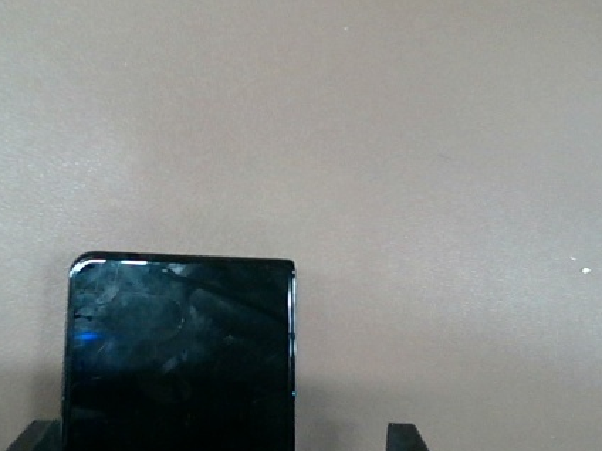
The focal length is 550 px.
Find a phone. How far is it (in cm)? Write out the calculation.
Location: (181, 390)
Opposite edges: (63, 406), (293, 410)
Span in the image = √((293 − 63)² + (410 − 406)²) = 230 px
Physical span ≈ 6.2 cm
Depth = focal length × physical span / span in the image = 550 × 6.2 / 230 = 14.8 cm
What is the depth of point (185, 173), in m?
0.186
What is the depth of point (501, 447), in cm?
21.0
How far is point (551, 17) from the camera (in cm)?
24.2
